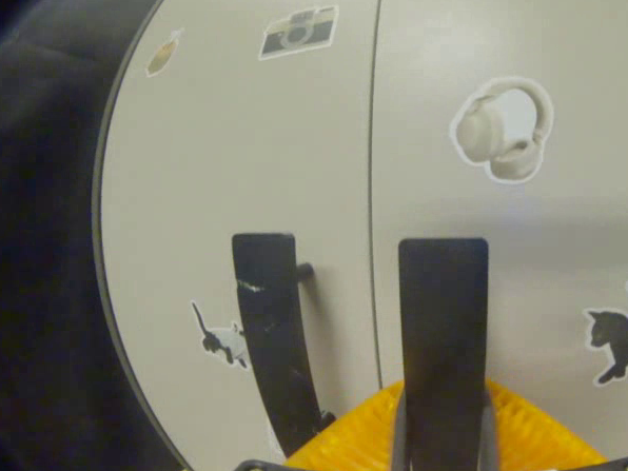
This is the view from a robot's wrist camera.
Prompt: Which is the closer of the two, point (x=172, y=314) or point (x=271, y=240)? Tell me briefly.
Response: Point (x=271, y=240), I think.

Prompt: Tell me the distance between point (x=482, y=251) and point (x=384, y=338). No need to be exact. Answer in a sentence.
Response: My estimate is 8 centimetres.

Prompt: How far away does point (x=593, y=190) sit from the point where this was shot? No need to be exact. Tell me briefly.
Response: 10 centimetres.

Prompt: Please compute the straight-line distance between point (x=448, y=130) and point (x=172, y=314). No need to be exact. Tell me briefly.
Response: Estimated: 22 centimetres.

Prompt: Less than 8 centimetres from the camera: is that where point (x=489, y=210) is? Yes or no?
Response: no

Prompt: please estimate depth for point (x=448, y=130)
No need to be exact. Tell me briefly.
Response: 13 centimetres or so.

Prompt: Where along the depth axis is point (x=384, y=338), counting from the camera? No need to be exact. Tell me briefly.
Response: Roughly 16 centimetres from the viewpoint.

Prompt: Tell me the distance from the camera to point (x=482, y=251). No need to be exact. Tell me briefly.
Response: 10 centimetres, roughly.

